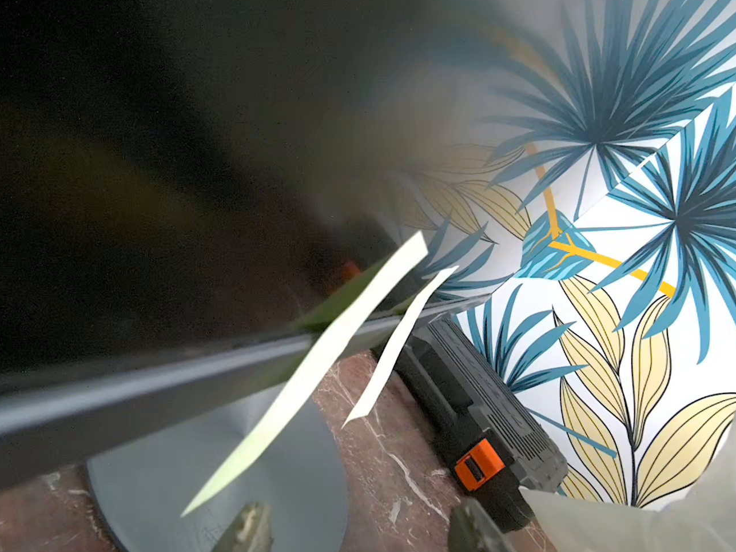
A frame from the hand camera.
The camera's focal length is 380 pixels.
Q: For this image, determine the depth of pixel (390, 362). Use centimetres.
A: ~14.9 cm
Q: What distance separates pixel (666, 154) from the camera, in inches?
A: ~26.6 in
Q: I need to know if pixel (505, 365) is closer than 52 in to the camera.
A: Yes
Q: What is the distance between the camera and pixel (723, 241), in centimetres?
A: ~60.4 cm
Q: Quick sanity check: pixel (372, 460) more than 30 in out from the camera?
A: No
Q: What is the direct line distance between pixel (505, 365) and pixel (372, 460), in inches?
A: ~17.3 in
